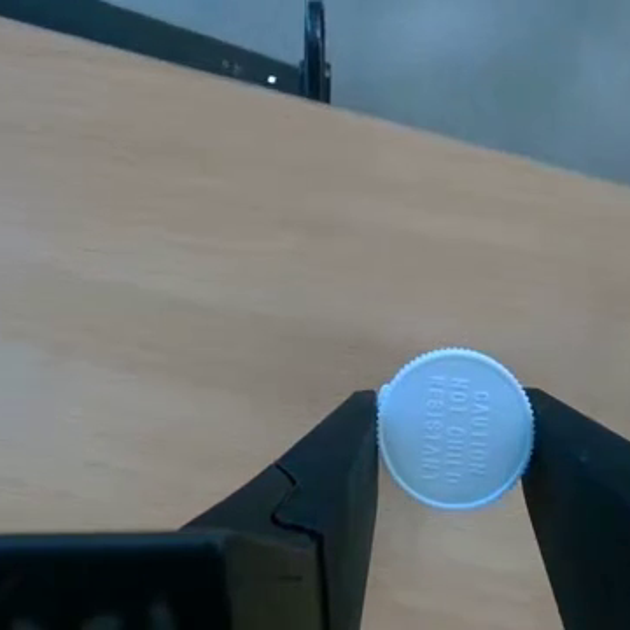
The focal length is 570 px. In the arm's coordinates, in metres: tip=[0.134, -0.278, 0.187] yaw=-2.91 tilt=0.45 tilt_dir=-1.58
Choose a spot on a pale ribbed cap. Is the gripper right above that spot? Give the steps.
Pale ribbed cap: pixel (455, 429)
Going straight down, the gripper lands at: (455, 412)
Offset right in the image ≈ -0.003 m
Offset up in the image ≈ -0.001 m
Image right, in the arm's axes = (cos(yaw), sin(yaw)) = (cos(-2.91), sin(-2.91)) = (-0.973, -0.230)
Image up, in the arm's axes = (-sin(yaw), cos(yaw)) = (0.230, -0.973)
Move = offset right × image right + offset up × image up = -0.003 × (-0.973, -0.230) + (-0.001) × (0.230, -0.973) = (0.003, 0.002) m
Target = tip + move = (0.134, -0.278) + (0.003, 0.002) = (0.137, -0.276) m
Length of the move = √(0.003² + 0.002²) = 0.004 m
Lined up (within 0.02 m)? 0.004 < 0.02, so yes
